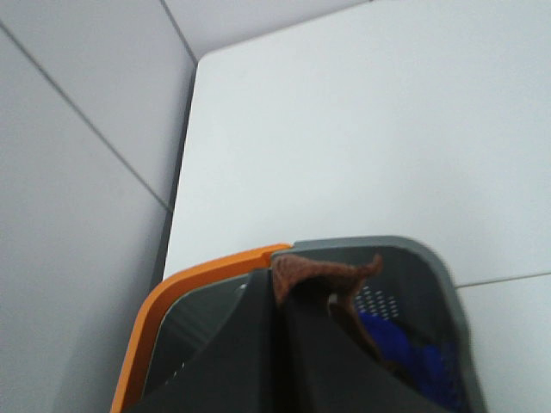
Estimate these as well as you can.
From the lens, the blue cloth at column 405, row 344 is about 40.6 cm away.
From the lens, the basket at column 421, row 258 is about 31.3 cm away.
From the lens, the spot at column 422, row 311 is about 35.9 cm away.
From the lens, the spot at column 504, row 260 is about 49.6 cm away.
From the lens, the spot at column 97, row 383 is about 54.0 cm away.
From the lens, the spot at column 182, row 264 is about 63.8 cm away.
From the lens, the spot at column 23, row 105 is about 47.8 cm away.
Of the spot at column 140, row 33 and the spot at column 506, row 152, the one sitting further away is the spot at column 140, row 33.
